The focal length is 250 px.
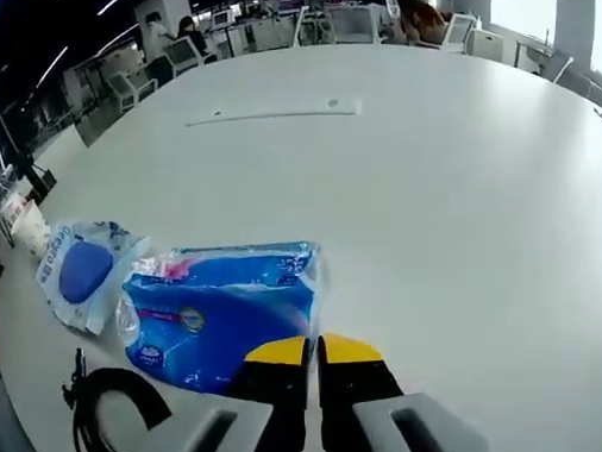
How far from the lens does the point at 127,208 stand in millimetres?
257

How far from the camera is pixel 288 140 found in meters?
0.284

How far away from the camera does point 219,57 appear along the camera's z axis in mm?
2422

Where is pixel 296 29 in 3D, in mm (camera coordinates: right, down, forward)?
(-38, -1416, 1408)

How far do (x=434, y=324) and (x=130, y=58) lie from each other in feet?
16.693

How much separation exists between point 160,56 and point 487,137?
3279 mm

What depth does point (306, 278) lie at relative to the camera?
0.139 m

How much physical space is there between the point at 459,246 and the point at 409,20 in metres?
2.331

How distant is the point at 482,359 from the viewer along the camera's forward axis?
106mm

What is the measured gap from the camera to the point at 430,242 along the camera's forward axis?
0.549 feet

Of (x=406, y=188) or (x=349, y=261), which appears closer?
(x=349, y=261)

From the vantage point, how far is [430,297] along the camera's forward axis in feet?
0.462

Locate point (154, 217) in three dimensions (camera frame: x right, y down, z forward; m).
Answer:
(-0.157, -0.009, 0.237)

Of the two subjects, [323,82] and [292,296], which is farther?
[323,82]

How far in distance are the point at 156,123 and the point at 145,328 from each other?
0.474 m

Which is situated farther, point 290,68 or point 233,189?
point 290,68

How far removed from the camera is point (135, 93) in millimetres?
2095
